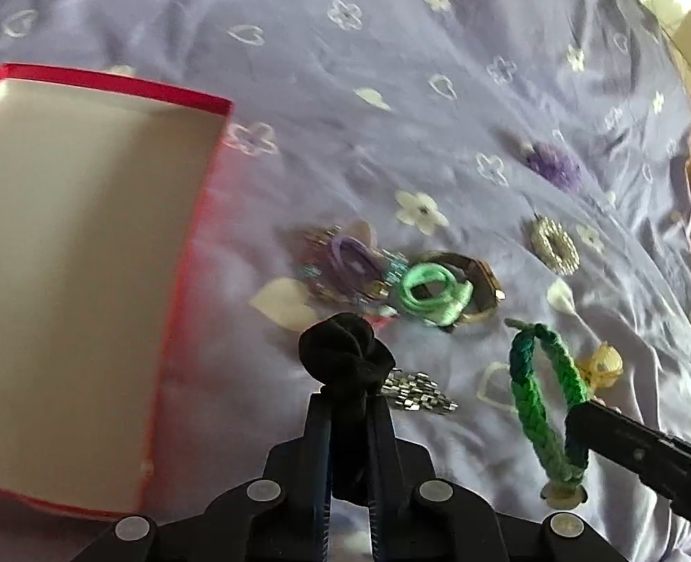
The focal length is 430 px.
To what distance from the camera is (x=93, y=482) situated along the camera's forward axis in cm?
14.1

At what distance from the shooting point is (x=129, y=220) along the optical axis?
230mm

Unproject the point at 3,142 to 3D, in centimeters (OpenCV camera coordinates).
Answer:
(-24.3, -10.2, 22.1)

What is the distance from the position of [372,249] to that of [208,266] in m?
0.10

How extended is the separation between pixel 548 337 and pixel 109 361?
21.5 centimetres

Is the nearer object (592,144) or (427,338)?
(427,338)

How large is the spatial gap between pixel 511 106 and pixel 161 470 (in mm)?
600

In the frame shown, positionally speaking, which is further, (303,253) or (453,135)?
(453,135)

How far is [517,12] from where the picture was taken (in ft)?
1.60

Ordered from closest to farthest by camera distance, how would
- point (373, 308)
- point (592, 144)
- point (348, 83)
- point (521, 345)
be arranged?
point (521, 345) → point (373, 308) → point (348, 83) → point (592, 144)

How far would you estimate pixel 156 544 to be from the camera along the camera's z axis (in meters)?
0.06

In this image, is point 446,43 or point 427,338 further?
point 446,43

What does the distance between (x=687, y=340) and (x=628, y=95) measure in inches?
17.58

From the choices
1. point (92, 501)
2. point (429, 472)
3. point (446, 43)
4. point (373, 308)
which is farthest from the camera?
point (446, 43)

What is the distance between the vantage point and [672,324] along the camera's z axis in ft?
1.35

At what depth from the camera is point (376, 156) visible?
349 mm

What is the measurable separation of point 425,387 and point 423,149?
0.782 ft

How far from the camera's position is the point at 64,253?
0.656 feet

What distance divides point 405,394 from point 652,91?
0.78 metres

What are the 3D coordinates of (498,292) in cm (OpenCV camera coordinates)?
(10.4, 0.7, 28.0)

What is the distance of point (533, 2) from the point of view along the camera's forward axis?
0.49 m

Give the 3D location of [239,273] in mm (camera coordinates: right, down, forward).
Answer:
(-60, -5, 236)

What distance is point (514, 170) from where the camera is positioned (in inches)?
17.21
